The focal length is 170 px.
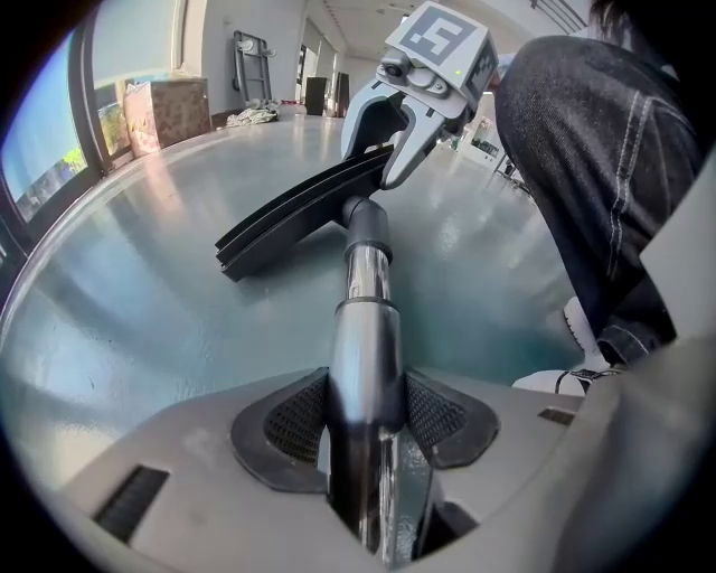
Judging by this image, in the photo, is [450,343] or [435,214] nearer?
[450,343]

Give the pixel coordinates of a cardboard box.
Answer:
(168,111)

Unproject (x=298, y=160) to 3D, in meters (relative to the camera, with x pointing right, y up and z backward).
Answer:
(-0.146, 0.294, -0.330)

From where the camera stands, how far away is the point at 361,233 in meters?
0.127

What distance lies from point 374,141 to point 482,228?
26.5cm

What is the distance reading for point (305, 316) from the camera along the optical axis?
5.00 inches

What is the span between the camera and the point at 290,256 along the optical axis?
16.0 cm

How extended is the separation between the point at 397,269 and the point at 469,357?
0.112 metres

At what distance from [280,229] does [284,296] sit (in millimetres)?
57

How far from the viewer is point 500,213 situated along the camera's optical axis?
38.8 cm

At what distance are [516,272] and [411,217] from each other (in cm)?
20.8

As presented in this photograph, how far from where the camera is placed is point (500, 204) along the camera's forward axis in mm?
444

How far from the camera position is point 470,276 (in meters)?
0.196

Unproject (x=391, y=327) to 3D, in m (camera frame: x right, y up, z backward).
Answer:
(0.018, -0.024, -0.097)

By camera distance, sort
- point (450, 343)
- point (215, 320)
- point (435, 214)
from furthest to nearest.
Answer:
point (435, 214) > point (450, 343) > point (215, 320)

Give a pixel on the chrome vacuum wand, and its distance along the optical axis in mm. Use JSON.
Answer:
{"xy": [361, 326], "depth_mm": 94}

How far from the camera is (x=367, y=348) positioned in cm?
8.8

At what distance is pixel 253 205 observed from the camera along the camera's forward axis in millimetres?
199

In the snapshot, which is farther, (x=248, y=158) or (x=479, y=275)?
(x=248, y=158)
